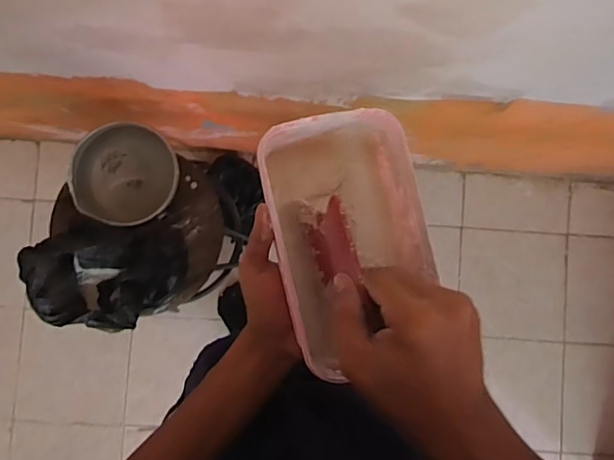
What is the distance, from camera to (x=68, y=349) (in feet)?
4.612

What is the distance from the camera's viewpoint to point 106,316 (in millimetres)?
832

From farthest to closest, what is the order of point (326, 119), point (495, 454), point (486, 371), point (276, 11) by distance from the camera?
point (486, 371) > point (276, 11) > point (326, 119) > point (495, 454)

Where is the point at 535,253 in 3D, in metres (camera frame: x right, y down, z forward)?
(0.660, 0.067, 1.447)

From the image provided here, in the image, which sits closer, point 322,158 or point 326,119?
point 326,119

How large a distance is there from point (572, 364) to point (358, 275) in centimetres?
137.6

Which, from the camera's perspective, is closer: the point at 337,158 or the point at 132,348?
the point at 337,158

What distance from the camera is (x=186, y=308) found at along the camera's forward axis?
4.669ft

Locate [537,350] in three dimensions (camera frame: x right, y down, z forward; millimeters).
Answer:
(655, 343, 1427)

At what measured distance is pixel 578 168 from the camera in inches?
48.31

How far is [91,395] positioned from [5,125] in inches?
31.14

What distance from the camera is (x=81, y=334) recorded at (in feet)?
4.604

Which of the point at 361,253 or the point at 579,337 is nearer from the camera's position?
the point at 361,253

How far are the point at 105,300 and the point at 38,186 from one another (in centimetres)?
77.2

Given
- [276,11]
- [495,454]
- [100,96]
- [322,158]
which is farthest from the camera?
[100,96]

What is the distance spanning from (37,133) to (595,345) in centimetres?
170.4

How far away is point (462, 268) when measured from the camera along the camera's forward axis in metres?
1.412

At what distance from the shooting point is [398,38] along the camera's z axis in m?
0.573

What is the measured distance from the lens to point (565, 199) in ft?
4.755

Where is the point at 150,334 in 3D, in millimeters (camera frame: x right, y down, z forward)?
(-438, 292, 1414)

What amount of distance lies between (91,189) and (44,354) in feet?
2.367

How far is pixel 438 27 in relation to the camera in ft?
1.754

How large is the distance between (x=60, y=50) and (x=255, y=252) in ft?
1.701
